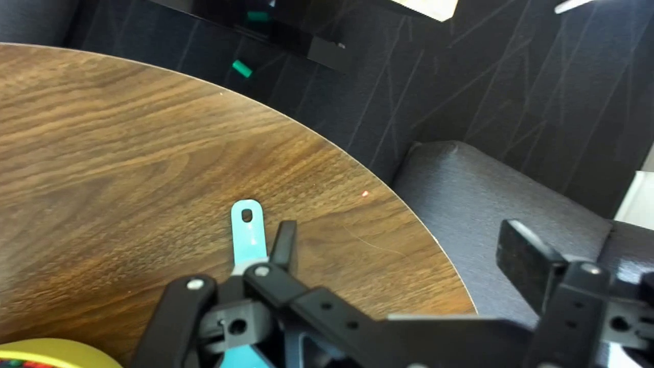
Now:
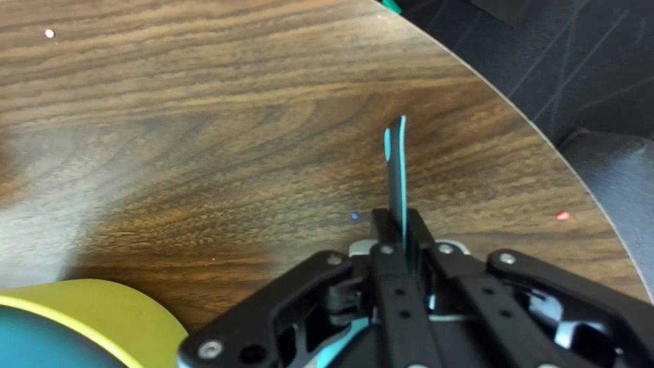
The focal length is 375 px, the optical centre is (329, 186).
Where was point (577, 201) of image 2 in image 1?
[370, 182]
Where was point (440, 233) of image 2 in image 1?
[296, 224]
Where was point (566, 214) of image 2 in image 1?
[366, 192]
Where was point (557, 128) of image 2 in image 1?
[399, 145]
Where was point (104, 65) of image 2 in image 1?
[7, 157]
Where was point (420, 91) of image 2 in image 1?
[258, 134]
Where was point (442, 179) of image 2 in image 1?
[288, 188]
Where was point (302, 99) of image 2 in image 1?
[179, 154]
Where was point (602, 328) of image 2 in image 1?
on the gripper
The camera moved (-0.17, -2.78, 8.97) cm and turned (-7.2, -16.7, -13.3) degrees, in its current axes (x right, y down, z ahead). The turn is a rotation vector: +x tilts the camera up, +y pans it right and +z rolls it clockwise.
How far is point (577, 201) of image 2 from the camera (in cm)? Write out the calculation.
Same point in image 1: (370, 182)
Lens distortion: small
With the camera's turn undone = (370, 182) rotated by (7.2, 16.7, 13.3) degrees = (493, 156)
Disparity in x = 493 - 577 = -84 px
Pixels from centre = 493 - 329 = 164 px
Depth = (focal length * move right - pixels from centre * move ahead) / disparity = (375 * (-0.17) - 164 * 8.97) / (-84) = (-63.75 - 1471.08) / (-84) = -1534.83 / (-84) = 18.3 cm
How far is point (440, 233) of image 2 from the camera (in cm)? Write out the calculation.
Same point in image 1: (296, 224)
Lens distortion: small
With the camera's turn undone = (296, 224) rotated by (7.2, 16.7, 13.3) degrees = (403, 181)
Disparity in y = 181 - 233 = -52 px
Pixels from centre = 181 - 186 = -5 px
Depth = (focal length * move down - pixels from centre * move ahead) / disparity = (375 * (-2.78) - (-5) * 8.97) / (-52) = (-1042.5 - (-44.85)) / (-52) = -997.65 / (-52) = 19.2 cm
